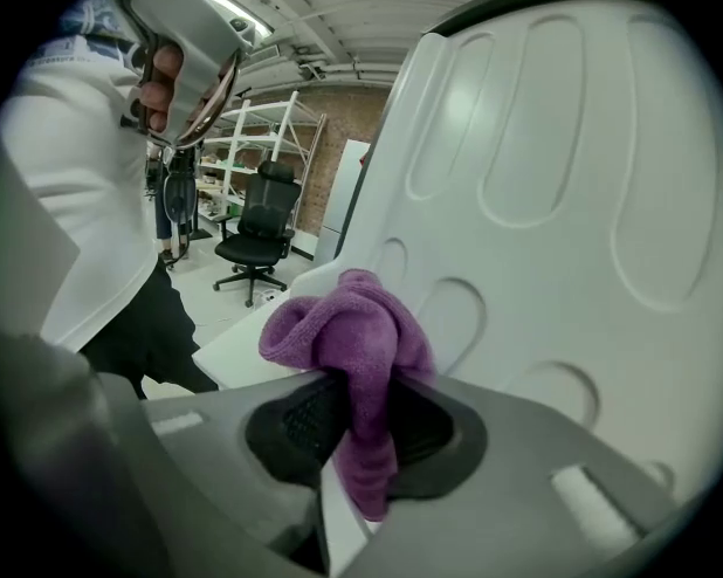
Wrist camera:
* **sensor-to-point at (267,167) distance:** 1.23m.
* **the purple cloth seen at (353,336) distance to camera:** 0.09m.
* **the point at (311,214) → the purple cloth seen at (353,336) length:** 2.42m.
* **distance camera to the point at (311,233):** 2.28m.
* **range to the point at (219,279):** 1.37m.
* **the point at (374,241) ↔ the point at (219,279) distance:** 1.79m.
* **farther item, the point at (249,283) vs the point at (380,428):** The point at (249,283).
